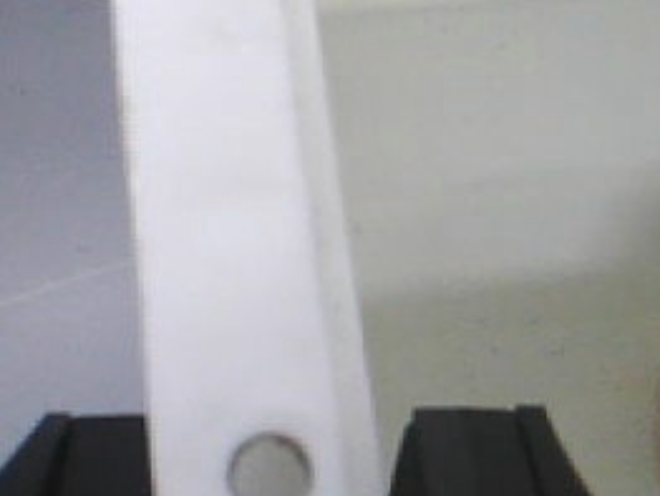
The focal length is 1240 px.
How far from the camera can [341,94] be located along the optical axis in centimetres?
34.4

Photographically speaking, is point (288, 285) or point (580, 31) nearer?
point (288, 285)

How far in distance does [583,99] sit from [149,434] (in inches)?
10.77

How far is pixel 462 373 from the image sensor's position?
0.318 meters

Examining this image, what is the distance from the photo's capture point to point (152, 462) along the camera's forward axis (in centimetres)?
9.3

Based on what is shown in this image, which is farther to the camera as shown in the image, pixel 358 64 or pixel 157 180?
pixel 358 64

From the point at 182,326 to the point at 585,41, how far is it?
11.07 inches

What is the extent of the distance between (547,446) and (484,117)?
0.808 feet

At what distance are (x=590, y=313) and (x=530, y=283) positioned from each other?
0.017 metres

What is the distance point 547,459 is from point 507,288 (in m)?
0.228

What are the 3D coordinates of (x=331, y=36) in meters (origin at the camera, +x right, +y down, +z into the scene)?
(0.000, -0.060, 0.351)

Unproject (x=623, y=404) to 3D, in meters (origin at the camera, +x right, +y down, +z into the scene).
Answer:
(0.074, 0.039, 0.318)

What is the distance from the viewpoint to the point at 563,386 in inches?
12.57

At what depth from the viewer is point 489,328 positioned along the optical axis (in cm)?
32.4

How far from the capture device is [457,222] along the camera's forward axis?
13.17 inches

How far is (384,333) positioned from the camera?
0.324m

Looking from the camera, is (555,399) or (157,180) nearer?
(157,180)

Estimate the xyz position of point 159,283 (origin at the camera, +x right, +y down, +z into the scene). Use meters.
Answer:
(-0.013, 0.003, 0.093)

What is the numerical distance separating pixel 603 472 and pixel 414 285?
0.066 m

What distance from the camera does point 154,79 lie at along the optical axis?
0.099 m

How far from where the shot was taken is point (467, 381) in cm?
31.8
